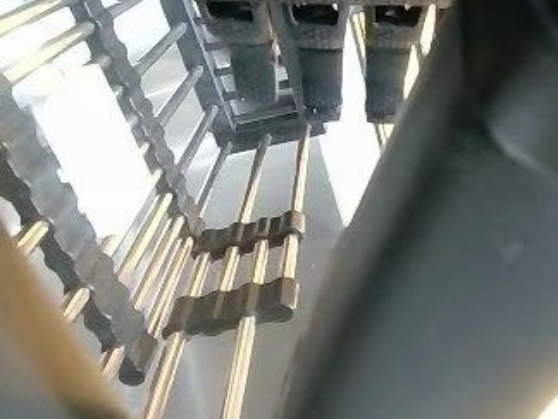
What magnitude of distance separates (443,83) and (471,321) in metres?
0.027

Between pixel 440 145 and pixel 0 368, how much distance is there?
0.056 m

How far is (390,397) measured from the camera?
0.218 feet

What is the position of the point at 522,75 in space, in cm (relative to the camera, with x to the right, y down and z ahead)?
(2.3, -1.2, 4.5)

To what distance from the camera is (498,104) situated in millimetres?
47

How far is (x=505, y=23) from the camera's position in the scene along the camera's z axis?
0.046m

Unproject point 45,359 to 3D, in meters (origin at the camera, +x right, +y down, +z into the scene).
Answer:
(-0.029, 0.019, 0.077)

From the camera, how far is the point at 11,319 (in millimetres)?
72

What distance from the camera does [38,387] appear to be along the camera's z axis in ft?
0.246

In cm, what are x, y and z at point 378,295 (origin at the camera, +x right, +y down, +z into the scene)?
(1.2, 1.0, 6.2)

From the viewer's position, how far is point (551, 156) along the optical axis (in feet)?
0.151

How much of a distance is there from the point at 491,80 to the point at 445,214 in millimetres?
15

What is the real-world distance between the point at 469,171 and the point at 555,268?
0.014 m

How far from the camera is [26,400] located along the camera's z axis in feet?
0.239

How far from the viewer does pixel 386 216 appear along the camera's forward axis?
0.059 meters

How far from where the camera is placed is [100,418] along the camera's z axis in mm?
87
